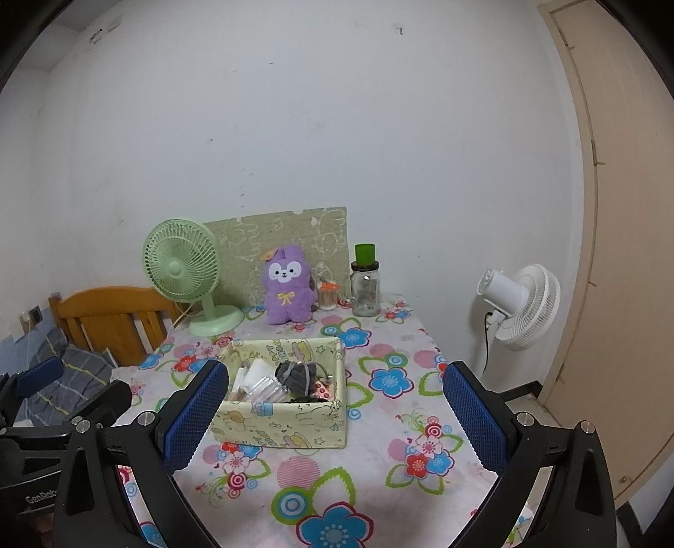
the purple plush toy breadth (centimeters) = 12.0
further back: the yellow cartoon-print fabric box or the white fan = white fan
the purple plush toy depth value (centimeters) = 68.7
